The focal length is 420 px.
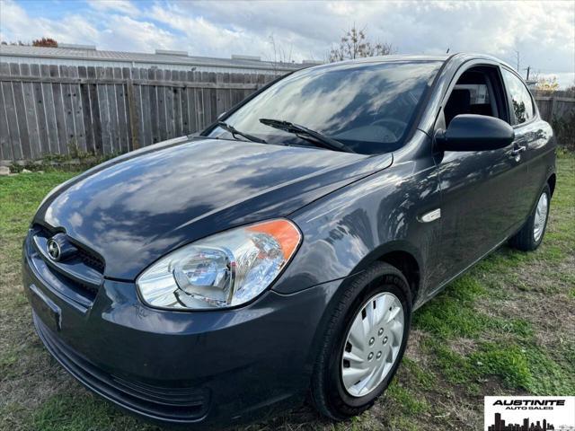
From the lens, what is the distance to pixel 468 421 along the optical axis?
74.7 inches

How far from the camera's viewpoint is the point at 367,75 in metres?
2.65

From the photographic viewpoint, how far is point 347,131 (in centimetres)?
230

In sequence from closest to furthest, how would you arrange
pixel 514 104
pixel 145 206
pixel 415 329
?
1. pixel 145 206
2. pixel 415 329
3. pixel 514 104

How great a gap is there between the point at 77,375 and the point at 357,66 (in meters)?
2.36

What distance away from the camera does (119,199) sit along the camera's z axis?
1832 mm

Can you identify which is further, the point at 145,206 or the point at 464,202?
the point at 464,202

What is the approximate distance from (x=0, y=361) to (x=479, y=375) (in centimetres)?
252

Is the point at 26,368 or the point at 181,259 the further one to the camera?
the point at 26,368

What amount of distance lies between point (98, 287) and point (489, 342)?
84.7 inches

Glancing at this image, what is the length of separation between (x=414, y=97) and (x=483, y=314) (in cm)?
152

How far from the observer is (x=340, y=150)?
2.12 m

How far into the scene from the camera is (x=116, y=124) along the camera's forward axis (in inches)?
301

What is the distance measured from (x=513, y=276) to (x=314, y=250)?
2.62m

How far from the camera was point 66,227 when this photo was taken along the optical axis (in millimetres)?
1800

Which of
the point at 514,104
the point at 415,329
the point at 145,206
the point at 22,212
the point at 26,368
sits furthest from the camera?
the point at 22,212

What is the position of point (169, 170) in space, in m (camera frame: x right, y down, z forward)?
(-0.58, -0.22, 2.09)

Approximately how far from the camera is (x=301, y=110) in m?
2.62

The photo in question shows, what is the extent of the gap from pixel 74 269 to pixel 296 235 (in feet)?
2.89

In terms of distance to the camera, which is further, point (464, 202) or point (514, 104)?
point (514, 104)

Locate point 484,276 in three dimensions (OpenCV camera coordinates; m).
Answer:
(1.60, 0.49, 3.44)

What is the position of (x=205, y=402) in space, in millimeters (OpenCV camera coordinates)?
(-270, 615, 1391)

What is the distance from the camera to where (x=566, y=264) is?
3.71m
